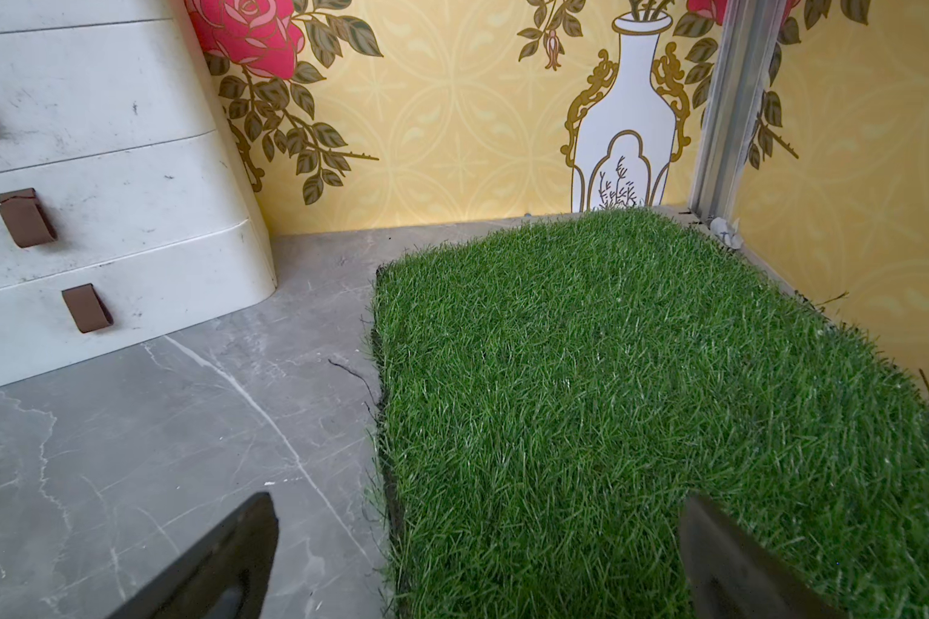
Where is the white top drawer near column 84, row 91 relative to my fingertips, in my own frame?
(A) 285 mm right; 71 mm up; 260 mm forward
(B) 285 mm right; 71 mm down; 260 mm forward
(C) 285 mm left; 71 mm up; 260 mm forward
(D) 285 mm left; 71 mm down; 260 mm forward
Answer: C
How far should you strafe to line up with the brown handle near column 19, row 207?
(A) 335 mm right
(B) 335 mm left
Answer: B
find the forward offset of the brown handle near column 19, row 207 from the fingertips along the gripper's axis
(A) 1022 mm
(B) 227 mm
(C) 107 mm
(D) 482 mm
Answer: B
